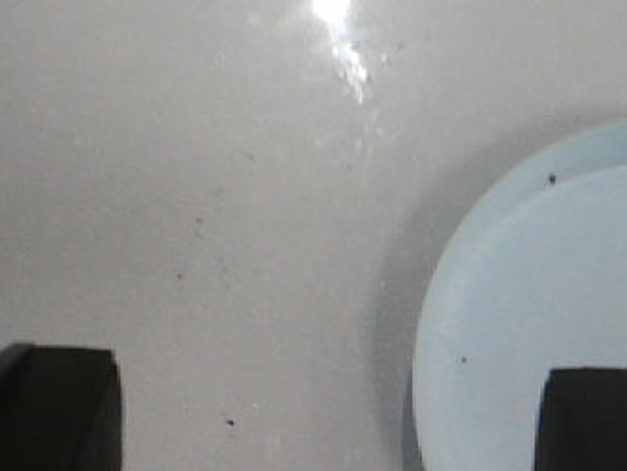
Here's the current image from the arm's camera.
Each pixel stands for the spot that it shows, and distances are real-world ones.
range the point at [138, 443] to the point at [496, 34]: 7.6 inches.
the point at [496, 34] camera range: 13.5 inches.
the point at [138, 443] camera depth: 12.0 inches.
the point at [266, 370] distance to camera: 12.2 inches.
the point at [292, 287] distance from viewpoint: 12.5 inches.
